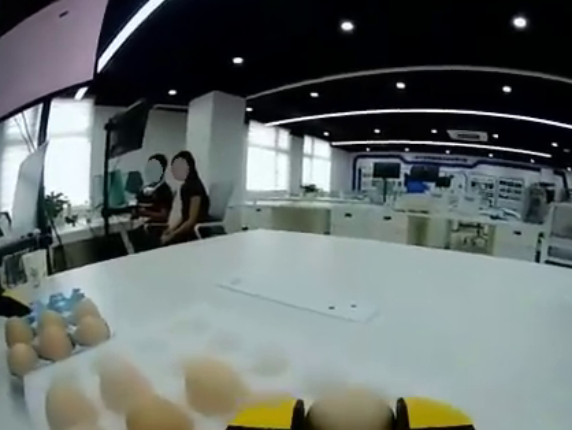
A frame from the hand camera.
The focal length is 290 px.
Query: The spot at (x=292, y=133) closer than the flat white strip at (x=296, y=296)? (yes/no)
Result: No
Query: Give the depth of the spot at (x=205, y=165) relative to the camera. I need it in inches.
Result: 169.1 in
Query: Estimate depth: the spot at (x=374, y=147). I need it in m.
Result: 6.058 m
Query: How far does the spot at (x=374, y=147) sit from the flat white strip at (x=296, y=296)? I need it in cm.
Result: 614.2 cm
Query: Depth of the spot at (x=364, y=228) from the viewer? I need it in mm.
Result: 2667 mm
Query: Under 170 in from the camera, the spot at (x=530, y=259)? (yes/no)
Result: Yes
